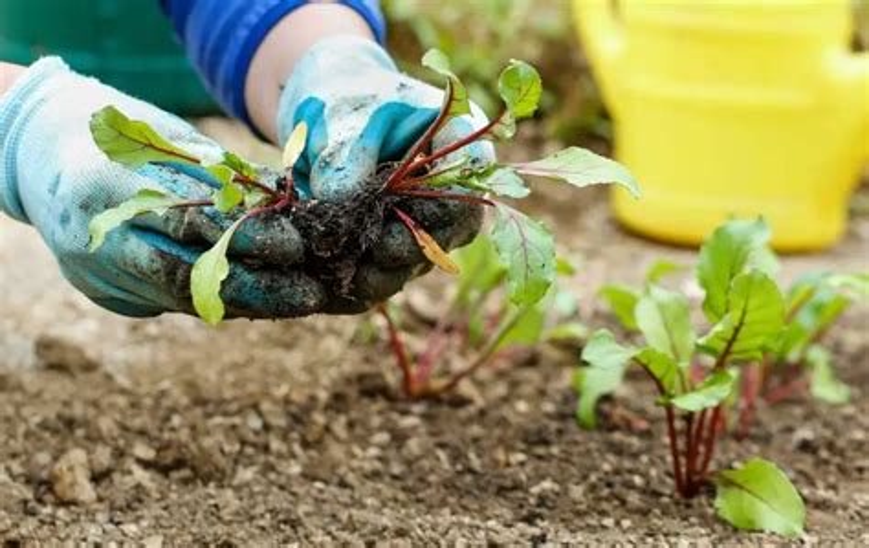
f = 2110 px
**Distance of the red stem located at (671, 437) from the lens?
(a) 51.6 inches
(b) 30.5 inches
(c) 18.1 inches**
a

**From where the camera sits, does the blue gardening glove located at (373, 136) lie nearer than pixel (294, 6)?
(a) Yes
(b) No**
a

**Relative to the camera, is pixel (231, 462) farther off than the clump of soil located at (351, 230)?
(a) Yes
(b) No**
a

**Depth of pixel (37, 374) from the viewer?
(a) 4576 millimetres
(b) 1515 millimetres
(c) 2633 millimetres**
b

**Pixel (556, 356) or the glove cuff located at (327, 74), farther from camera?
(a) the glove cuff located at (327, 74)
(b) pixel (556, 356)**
b

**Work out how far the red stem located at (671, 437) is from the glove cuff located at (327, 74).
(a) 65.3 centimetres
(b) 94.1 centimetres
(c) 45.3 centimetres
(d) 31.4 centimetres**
d

